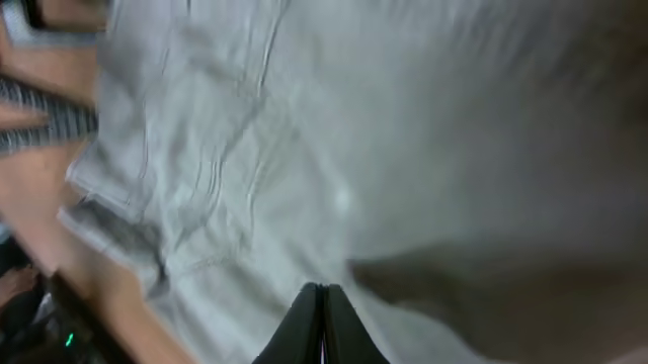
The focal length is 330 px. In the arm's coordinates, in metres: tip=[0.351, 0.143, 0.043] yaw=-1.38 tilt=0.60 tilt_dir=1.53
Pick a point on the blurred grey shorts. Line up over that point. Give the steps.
Blurred grey shorts: pixel (303, 152)
Where the gripper would land: (370, 254)
Error right in the picture ≈ -0.033 m
Error up in the picture ≈ 0.034 m
Picture right, in the arm's axes = (cos(yaw), sin(yaw)) = (cos(-1.38), sin(-1.38)) = (0.190, -0.982)
Picture up, in the arm's axes = (-sin(yaw), cos(yaw)) = (0.982, 0.190)
Move = error right · picture right + error up · picture up = -0.033 · (0.190, -0.982) + 0.034 · (0.982, 0.190) = (0.027, 0.039) m
Goal = tip + move = (0.351, 0.143) + (0.027, 0.039) = (0.378, 0.182) m
Distance to move = √(0.027² + 0.039²) = 0.047 m
Lined up before moving (within 0.02 m)? 0.047 ≥ 0.02, so no
